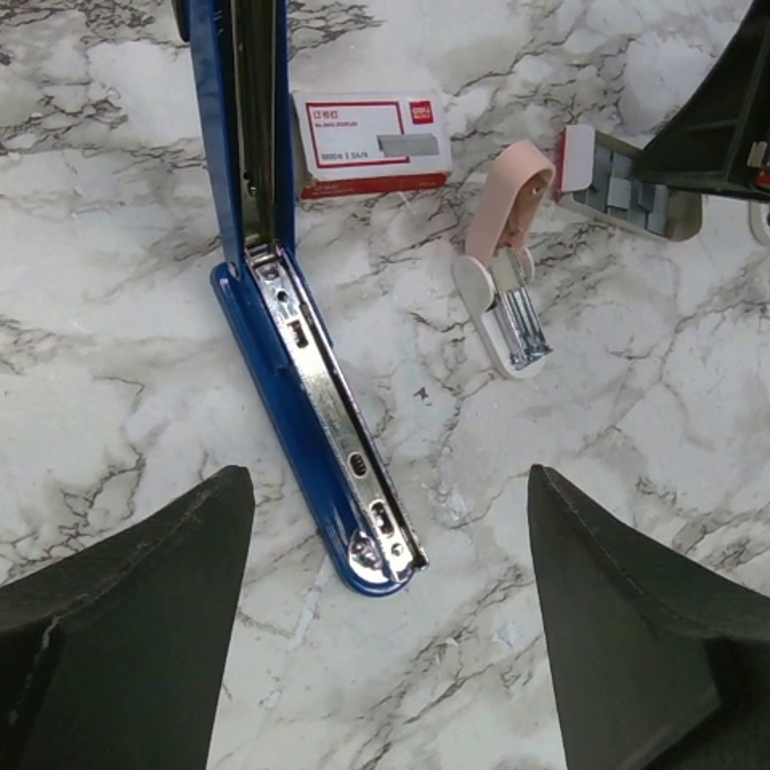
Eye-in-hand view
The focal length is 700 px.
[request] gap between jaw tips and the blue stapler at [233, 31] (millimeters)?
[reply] roughly 129 mm
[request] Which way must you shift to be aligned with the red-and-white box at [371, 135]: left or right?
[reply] Left for the red-and-white box at [371, 135].
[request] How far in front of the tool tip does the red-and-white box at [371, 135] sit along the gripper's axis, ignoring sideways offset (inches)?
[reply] Around 7.4 in to go.
